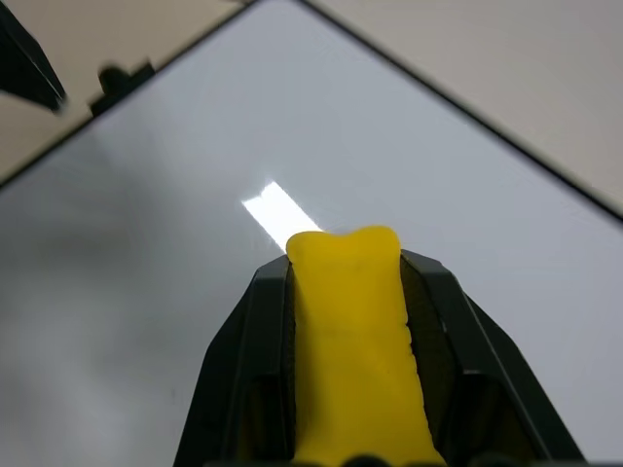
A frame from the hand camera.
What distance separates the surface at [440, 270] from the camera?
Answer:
approximately 85 millimetres
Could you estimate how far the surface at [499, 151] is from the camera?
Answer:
approximately 121 millimetres
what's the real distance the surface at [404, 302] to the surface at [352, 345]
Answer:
approximately 16 millimetres
